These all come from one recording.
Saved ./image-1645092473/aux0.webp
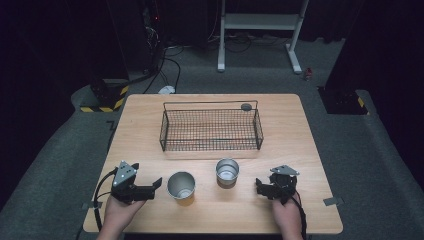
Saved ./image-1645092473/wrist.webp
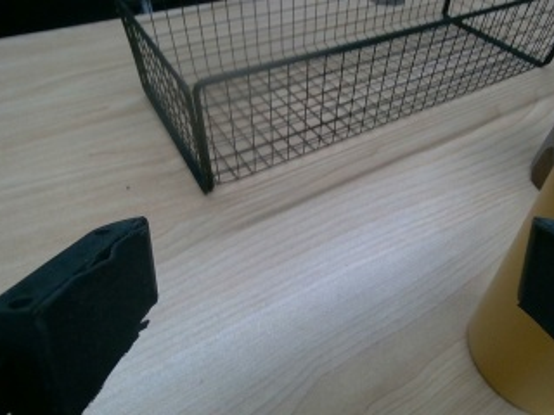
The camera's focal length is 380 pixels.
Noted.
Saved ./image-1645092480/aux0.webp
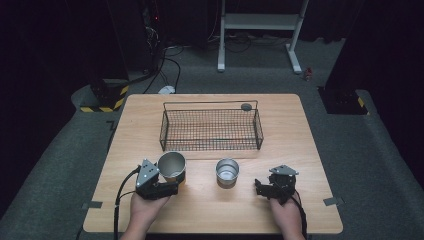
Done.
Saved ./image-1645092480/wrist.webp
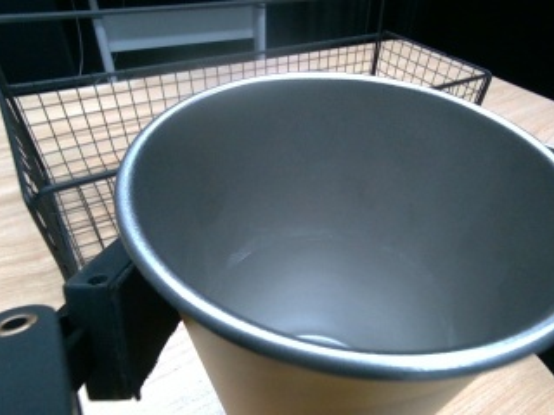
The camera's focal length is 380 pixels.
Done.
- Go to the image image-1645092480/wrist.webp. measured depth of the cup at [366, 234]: 11.6 centimetres
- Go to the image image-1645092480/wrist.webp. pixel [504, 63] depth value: 114.8 centimetres
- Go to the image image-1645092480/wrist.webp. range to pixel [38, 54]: 141.4 centimetres
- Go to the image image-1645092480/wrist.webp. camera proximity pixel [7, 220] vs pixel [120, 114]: pixel [7, 220]
